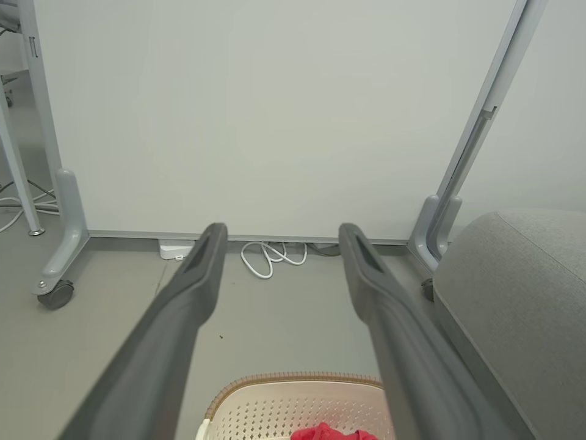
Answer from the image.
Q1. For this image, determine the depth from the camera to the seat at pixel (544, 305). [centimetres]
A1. 44.1 centimetres.

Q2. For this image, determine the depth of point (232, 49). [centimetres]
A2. 58.5 centimetres.

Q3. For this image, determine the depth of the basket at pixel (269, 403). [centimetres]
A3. 44.1 centimetres.

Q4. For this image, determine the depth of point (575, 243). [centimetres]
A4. 47.5 centimetres.

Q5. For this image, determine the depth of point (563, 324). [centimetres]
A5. 41.0 centimetres.

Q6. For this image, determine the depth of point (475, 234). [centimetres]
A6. 60.5 centimetres.

